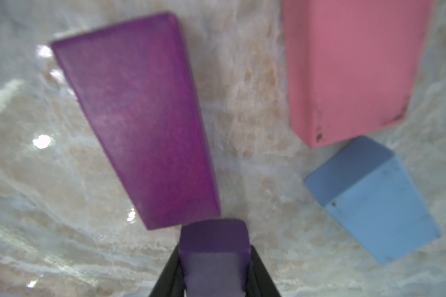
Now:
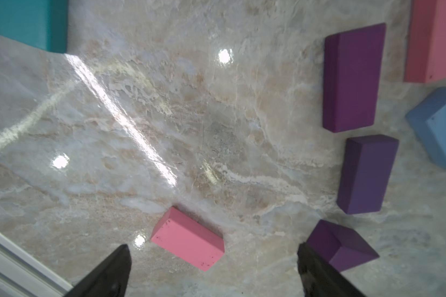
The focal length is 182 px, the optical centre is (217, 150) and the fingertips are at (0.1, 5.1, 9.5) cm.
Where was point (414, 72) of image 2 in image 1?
[299, 122]
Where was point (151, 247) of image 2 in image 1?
out of view
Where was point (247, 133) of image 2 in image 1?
[17, 215]
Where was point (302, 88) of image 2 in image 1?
[84, 144]
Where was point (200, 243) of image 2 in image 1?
out of view
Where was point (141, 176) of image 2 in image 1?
out of view
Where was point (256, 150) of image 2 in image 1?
[50, 236]
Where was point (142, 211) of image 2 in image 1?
out of view
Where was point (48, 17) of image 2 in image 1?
out of view
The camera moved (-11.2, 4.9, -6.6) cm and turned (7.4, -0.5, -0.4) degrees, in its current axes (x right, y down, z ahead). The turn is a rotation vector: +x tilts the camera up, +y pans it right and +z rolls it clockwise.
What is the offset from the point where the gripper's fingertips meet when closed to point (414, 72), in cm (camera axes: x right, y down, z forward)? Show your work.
In image 1: (299, 122)
Lens distortion: small
Corrected for the turn = (299, 122) rotated by (-7.4, 0.5, 0.4) degrees = (300, 146)
Parallax in x = 300 - 414 = -114 px
Pixels from centre = 300 - 217 = 83 px
Depth = (focal length * move right - pixels from centre * move ahead) / parallax = (182 * (-11.2) - 83 * (-6.6)) / (-114) = (-2038.4 - (-547.8)) / (-114) = -1490.6 / (-114) = 13.1 cm
Right of the camera: about 14.3 cm
Down from the camera: about -5.3 cm
Offset = (right, down, depth) - fingertips = (14.3, -5.3, 13.1) - (0.1, 5.1, 9.5) = (14.2, -10.4, 3.6) cm
Is that point where the fingertips would close? no
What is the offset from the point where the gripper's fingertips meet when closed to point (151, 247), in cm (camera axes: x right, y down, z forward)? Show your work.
In image 1: out of view, so can't triangulate
Estimated depth: about 17.6 cm
Right of the camera: about -6.3 cm
Down from the camera: about 8.8 cm
Offset = (right, down, depth) - fingertips = (-6.3, 8.8, 17.6) - (0.1, 5.1, 9.5) = (-6.4, 3.7, 8.1) cm
Is that point where the fingertips would close? no
